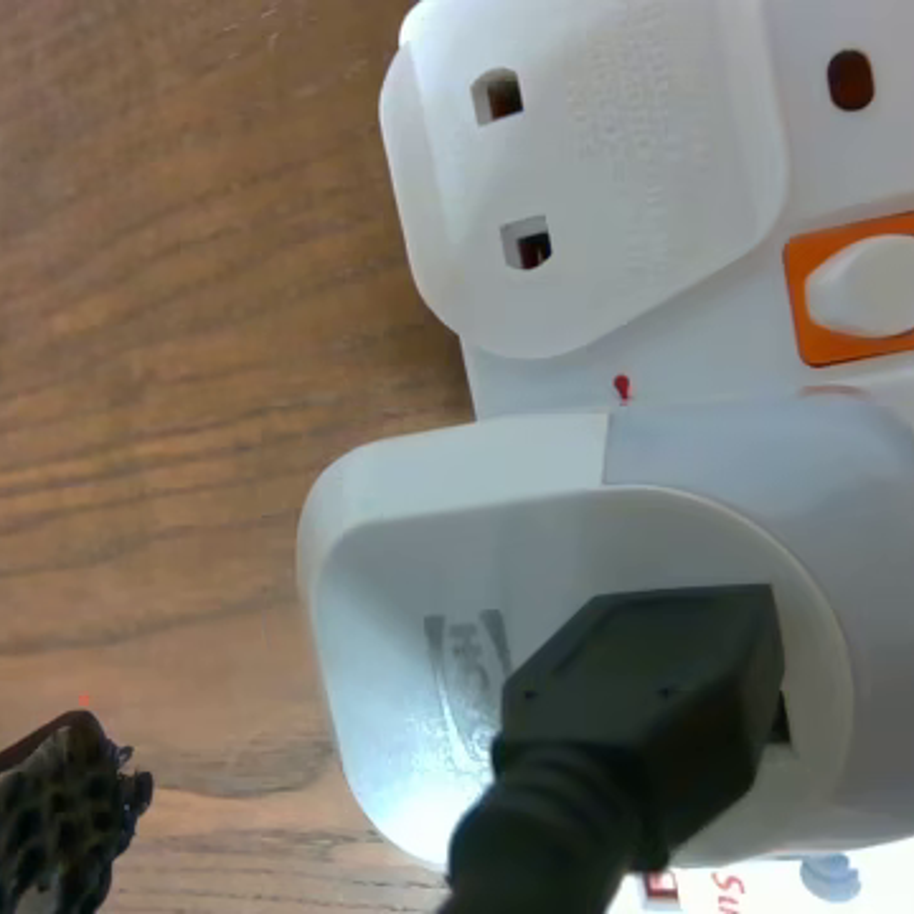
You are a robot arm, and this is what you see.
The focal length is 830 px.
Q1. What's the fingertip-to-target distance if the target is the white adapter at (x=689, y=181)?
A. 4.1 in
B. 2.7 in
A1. B

